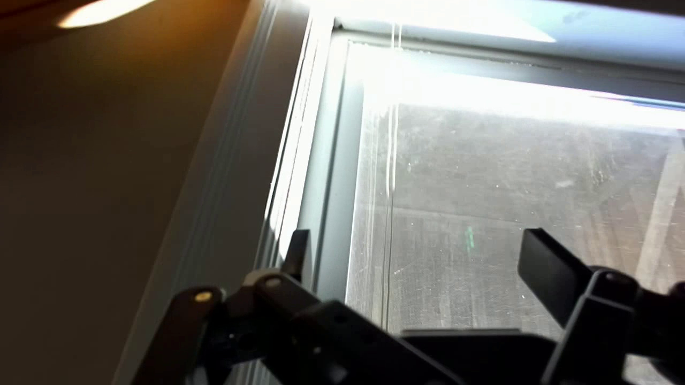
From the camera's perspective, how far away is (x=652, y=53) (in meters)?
0.56

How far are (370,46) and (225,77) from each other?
225mm

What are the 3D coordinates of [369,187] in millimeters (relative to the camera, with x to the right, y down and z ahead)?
(30, -9, 499)

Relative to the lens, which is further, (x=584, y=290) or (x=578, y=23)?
(x=578, y=23)

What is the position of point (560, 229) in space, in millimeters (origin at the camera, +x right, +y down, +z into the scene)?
(276, 44, 506)

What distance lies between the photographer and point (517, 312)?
45.3 cm

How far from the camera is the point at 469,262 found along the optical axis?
0.48 m

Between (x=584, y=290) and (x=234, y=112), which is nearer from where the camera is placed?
(x=584, y=290)

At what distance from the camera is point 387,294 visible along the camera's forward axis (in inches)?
17.80

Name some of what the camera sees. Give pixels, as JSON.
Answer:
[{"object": "glass", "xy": [481, 186]}]

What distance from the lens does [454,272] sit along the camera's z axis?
47.0cm

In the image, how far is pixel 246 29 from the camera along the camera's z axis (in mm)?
508

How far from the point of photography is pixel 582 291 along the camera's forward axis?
0.12m

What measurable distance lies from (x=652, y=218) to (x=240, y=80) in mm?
565

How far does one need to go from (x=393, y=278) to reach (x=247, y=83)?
28.6 centimetres

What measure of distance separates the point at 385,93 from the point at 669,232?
1.383 ft

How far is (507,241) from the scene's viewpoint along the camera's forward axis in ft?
1.61

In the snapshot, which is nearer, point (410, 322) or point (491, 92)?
point (410, 322)
